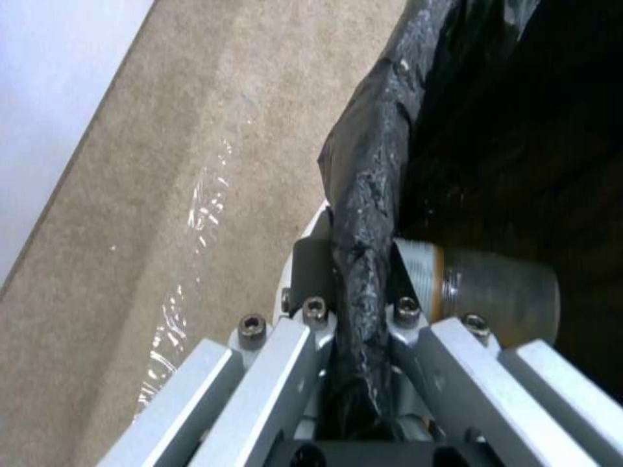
Question: the depth at the spot at pixel (297,71)?
A: 42 cm
B: 64 cm
Answer: B

Question: the depth at the spot at pixel (183,71)?
A: 30 cm
B: 106 cm
C: 57 cm
Answer: C

Question: the depth at the spot at pixel (481,416)?
A: 7 cm
B: 4 cm
C: 10 cm
Answer: A

Question: the depth at the spot at pixel (293,181)?
A: 112 cm
B: 79 cm
C: 55 cm
Answer: C

Question: the depth at the spot at pixel (209,111)?
A: 262 cm
B: 121 cm
C: 56 cm
D: 569 cm
Answer: C

Question: the depth at the spot at pixel (98,200)?
A: 46 cm
B: 83 cm
Answer: A

Question: camera to the spot at pixel (541,443) distance pls
A: 6 cm
B: 10 cm
Answer: A

Question: Calculate the distance from the spot at pixel (541,443) to the spot at pixel (293,181).
A: 25 cm
B: 51 cm
Answer: B

